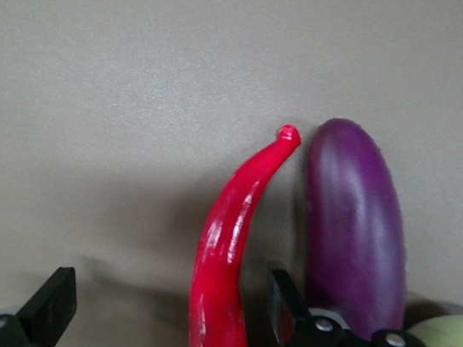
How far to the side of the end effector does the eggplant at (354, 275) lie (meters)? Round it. 0.08 m right
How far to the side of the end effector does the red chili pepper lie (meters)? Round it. 0.02 m right
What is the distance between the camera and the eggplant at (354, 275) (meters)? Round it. 0.13 m
